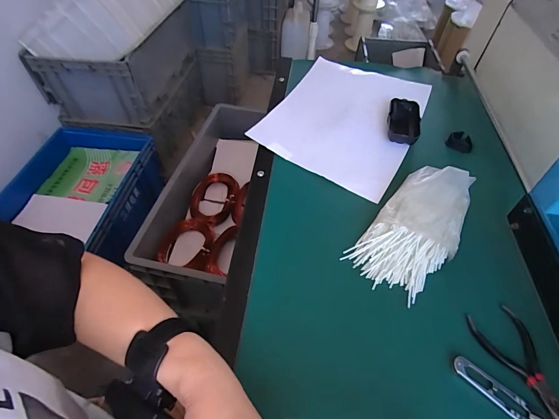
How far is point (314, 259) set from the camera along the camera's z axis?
1.380ft

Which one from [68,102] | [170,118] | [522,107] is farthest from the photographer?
[170,118]

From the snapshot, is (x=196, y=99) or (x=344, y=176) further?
(x=196, y=99)

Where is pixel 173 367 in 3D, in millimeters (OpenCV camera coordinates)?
(-85, 126, 257)

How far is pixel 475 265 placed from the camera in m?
0.41

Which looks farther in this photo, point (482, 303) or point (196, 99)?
point (196, 99)

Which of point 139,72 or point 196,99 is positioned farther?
point 196,99

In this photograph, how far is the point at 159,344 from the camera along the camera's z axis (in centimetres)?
26.9

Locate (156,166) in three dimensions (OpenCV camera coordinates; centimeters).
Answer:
(-54.5, -19.1, 143.0)

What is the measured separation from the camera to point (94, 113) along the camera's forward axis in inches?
54.19

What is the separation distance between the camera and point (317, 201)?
0.47m

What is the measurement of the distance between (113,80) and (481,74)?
1208 millimetres

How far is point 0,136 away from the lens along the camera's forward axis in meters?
1.37

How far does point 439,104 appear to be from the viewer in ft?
2.17

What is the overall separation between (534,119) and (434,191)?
314 mm

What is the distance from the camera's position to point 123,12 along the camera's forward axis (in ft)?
3.61

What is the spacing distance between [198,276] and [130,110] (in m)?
0.97

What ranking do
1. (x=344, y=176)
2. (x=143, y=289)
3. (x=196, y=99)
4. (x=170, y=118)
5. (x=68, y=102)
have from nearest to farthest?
(x=143, y=289) < (x=344, y=176) < (x=68, y=102) < (x=170, y=118) < (x=196, y=99)

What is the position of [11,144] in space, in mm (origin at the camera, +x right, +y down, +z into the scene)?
(-1143, -275, 1377)

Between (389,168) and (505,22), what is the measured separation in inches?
18.18

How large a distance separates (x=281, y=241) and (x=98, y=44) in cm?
113.4

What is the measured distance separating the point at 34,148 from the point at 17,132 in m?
0.09

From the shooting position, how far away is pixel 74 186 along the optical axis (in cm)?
129.5
